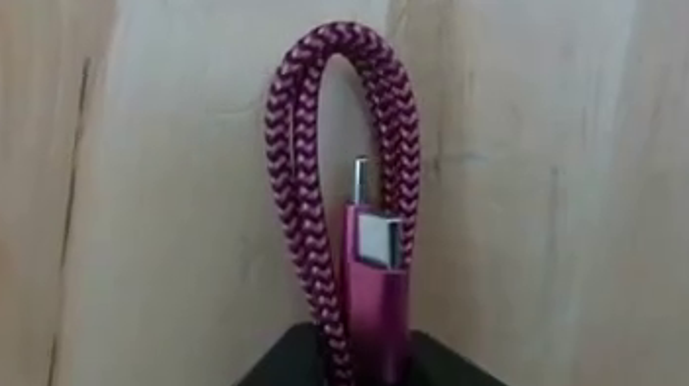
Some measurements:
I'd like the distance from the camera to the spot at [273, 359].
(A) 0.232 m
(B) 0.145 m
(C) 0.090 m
(C)
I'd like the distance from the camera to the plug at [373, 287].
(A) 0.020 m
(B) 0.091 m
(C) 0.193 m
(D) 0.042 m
(B)
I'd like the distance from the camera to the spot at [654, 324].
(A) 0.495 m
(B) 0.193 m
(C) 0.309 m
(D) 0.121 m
(D)
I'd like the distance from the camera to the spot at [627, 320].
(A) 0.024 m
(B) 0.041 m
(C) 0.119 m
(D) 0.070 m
(C)
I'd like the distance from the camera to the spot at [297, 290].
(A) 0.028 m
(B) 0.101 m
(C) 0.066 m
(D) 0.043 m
(B)
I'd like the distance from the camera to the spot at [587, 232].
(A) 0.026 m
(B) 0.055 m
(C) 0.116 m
(C)
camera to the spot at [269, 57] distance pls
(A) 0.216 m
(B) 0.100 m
(B)
